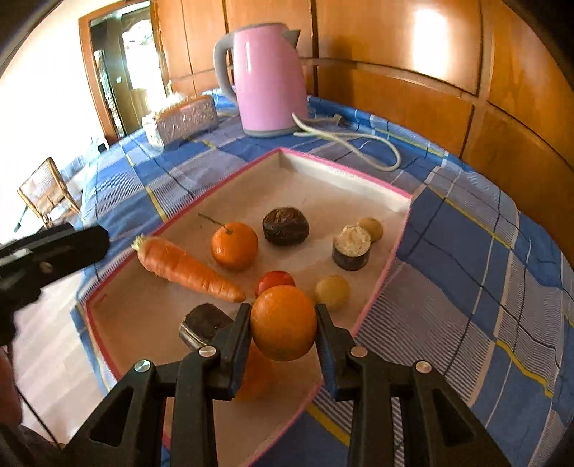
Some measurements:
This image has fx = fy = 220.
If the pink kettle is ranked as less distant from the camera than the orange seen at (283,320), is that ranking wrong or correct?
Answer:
wrong
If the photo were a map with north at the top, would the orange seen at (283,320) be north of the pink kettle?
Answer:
no
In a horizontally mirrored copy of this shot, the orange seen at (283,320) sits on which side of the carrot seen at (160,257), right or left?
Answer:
left
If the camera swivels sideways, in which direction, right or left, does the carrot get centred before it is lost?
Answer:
left
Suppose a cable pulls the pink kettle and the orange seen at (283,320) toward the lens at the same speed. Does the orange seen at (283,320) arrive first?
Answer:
yes
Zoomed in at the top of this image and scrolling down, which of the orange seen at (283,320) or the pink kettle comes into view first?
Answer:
the pink kettle
